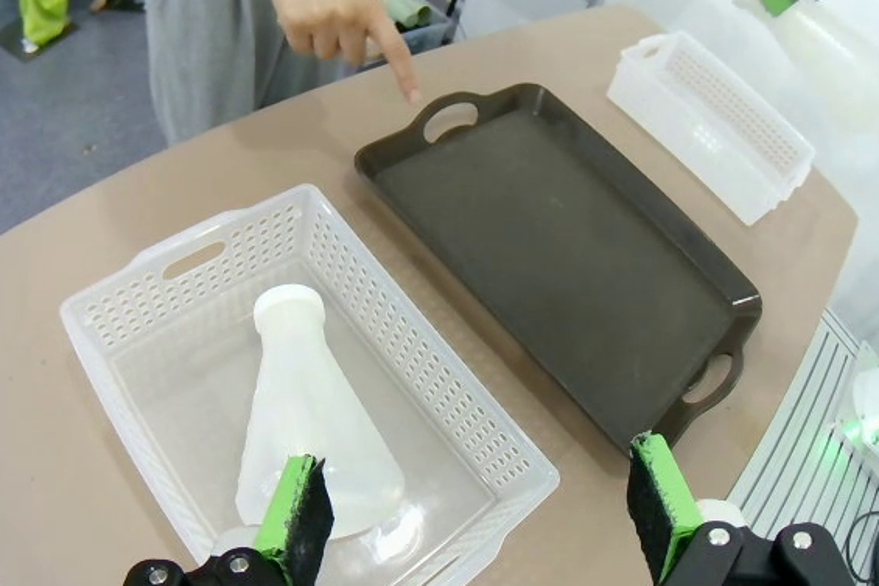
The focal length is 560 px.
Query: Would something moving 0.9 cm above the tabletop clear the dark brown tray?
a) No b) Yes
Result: a
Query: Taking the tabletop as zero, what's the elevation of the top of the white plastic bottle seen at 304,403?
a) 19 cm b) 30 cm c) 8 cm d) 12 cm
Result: c
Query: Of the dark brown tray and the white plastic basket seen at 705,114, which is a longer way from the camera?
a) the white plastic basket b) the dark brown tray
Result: a
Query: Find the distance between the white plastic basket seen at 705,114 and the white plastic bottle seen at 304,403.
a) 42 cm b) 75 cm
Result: b
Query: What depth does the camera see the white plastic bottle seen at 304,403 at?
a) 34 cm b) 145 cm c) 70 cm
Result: a
